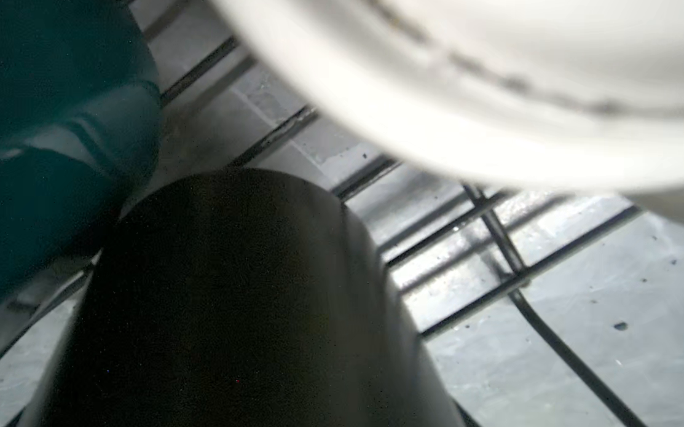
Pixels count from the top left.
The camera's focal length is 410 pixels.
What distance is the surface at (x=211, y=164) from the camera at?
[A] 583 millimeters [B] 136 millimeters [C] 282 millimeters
B
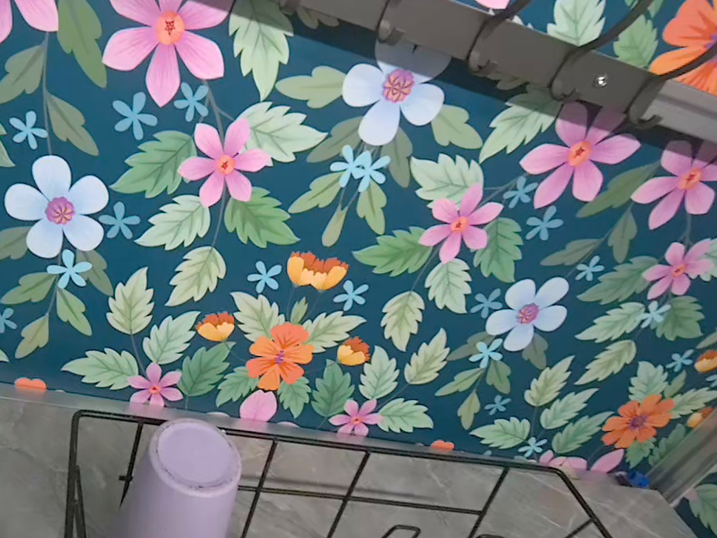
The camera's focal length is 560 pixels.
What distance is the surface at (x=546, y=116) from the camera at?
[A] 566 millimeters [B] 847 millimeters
A
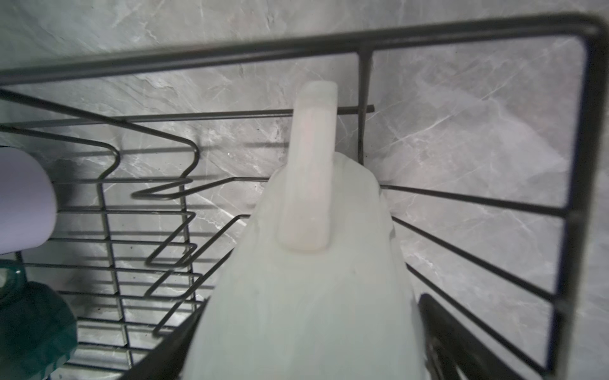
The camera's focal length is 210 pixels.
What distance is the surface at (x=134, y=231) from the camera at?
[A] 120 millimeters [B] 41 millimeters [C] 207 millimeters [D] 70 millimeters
C
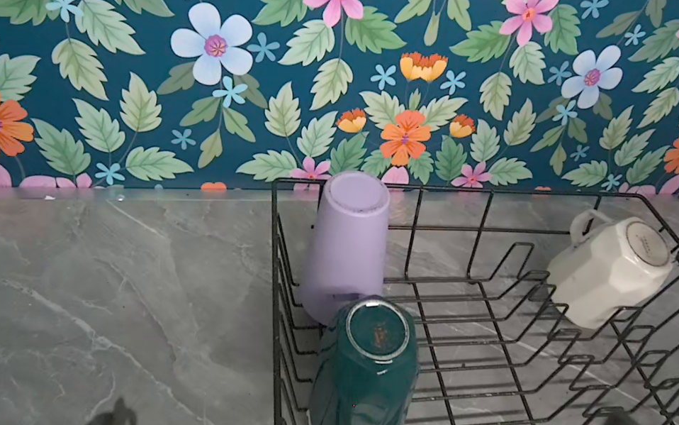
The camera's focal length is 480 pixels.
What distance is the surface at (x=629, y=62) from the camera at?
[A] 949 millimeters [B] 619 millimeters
B
